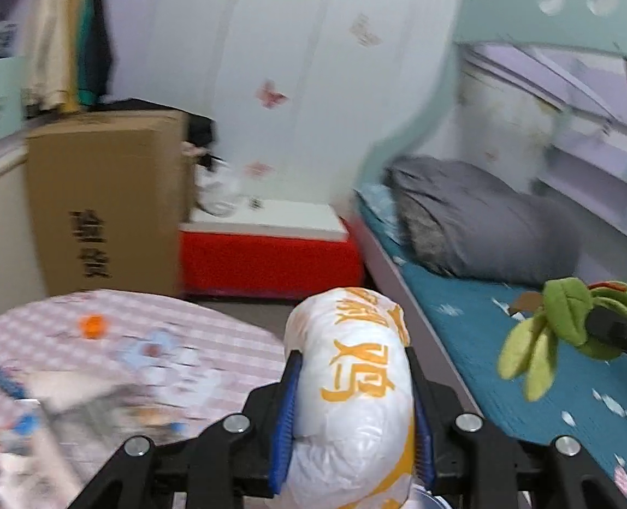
[request] Please tell me the depth of the surface at (326, 225) as seen from the camera.
[reply] 142.9 cm
[request] Which one is closer up, the table at (90, 353) or the puffy white bag at (355, 424)?
[reply] the puffy white bag
[request] Camera-to-surface at (476, 181) range?
[reply] 142.4 cm
[request] How far does the surface at (481, 437) lie from the point of view of this shot?
[reply] 6.3 cm
[request] the depth at the surface at (484, 132)?
[reply] 154.3 cm
[request] I need to know if the surface at (336, 126) is closer than 110 cm to the camera.
[reply] nope
[request] How far away does the surface at (138, 105) sit from the point where this was shot?
[reply] 112.6 cm
